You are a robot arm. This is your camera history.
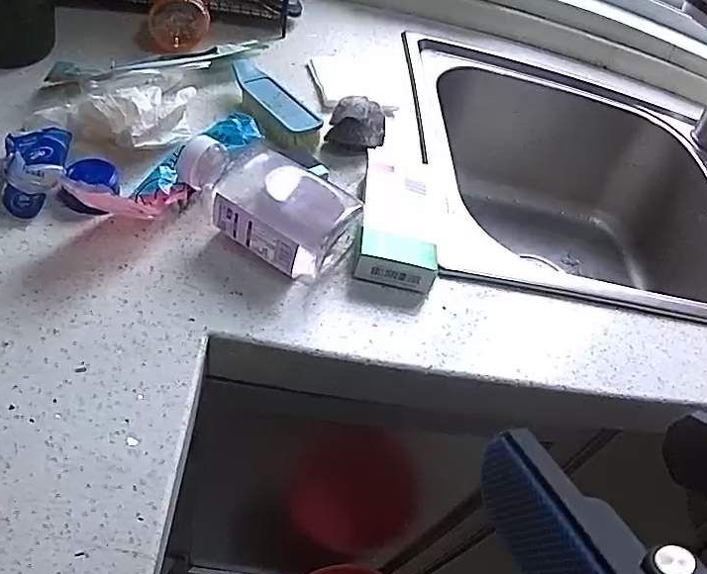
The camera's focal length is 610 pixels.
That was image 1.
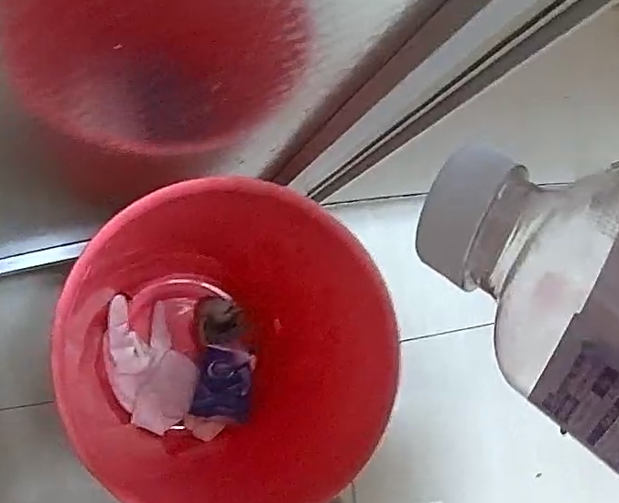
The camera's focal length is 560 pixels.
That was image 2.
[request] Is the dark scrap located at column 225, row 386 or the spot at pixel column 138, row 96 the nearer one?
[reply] the spot at pixel column 138, row 96
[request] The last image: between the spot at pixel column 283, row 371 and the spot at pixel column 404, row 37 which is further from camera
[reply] the spot at pixel column 283, row 371
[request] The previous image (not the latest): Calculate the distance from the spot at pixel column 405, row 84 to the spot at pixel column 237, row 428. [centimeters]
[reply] 39.6 cm
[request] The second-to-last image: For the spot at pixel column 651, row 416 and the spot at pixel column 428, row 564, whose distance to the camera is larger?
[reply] the spot at pixel column 428, row 564
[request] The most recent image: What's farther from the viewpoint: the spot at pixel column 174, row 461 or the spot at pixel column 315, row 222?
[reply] the spot at pixel column 174, row 461
